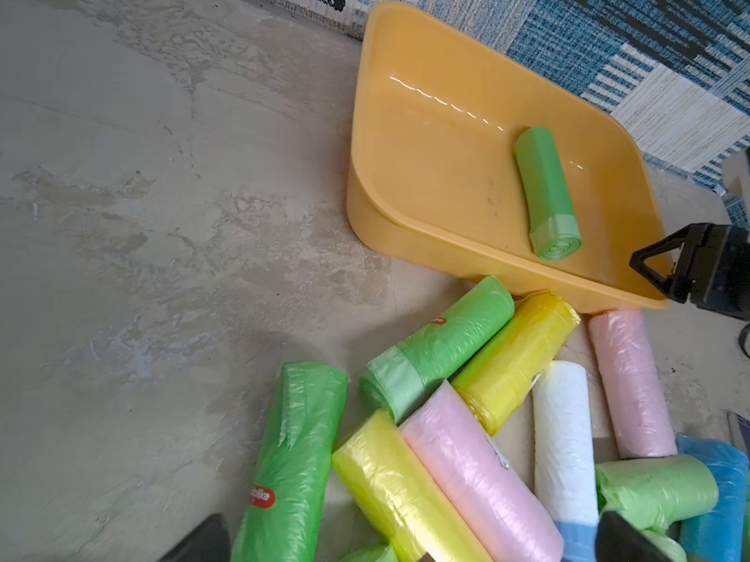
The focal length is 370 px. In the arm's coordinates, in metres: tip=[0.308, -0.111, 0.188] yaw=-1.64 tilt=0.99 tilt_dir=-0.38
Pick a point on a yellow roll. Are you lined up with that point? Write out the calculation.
Yellow roll: pixel (517, 356)
Going straight down, the gripper lands at: (315, 519)
Error right in the image ≈ 0.142 m
Error up in the image ≈ 0.104 m
Image right, in the arm's axes = (cos(yaw), sin(yaw)) = (cos(-1.64), sin(-1.64)) = (-0.069, -0.998)
Image up, in the arm's axes = (-sin(yaw), cos(yaw)) = (0.998, -0.069)
Move = error right · image right + error up · image up = 0.142 · (-0.069, -0.998) + 0.104 · (0.998, -0.069) = (0.094, -0.149) m
Target = tip + move = (0.308, -0.111) + (0.094, -0.149) = (0.402, -0.260) m
Distance to move = √(0.094² + (-0.149)²) = 0.176 m
Lined up (within 0.02 m)? 0.176 ≥ 0.02, so no
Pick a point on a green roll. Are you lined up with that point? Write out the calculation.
Green roll: pixel (436, 343)
Going straight down, the gripper lands at: (315, 519)
Error right in the image ≈ 0.074 m
Error up in the image ≈ 0.104 m
Image right, in the arm's axes = (cos(yaw), sin(yaw)) = (cos(-1.64), sin(-1.64)) = (-0.069, -0.998)
Image up, in the arm's axes = (-sin(yaw), cos(yaw)) = (0.998, -0.069)
Move = error right · image right + error up · image up = 0.074 · (-0.069, -0.998) + 0.104 · (0.998, -0.069) = (0.099, -0.081) m
Target = tip + move = (0.308, -0.111) + (0.099, -0.081) = (0.407, -0.192) m
Distance to move = √(0.099² + (-0.081)²) = 0.128 m
Lined up (within 0.02 m)? 0.128 ≥ 0.02, so no
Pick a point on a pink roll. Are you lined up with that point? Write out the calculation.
Pink roll: pixel (629, 384)
Going straight down, the gripper lands at: (315, 519)
Error right in the image ≈ 0.284 m
Error up in the image ≈ 0.103 m
Image right, in the arm's axes = (cos(yaw), sin(yaw)) = (cos(-1.64), sin(-1.64)) = (-0.069, -0.998)
Image up, in the arm's axes = (-sin(yaw), cos(yaw)) = (0.998, -0.069)
Move = error right · image right + error up · image up = 0.284 · (-0.069, -0.998) + 0.103 · (0.998, -0.069) = (0.083, -0.291) m
Target = tip + move = (0.308, -0.111) + (0.083, -0.291) = (0.391, -0.402) m
Distance to move = √(0.083² + (-0.291)²) = 0.303 m
Lined up (within 0.02 m)? 0.303 ≥ 0.02, so no
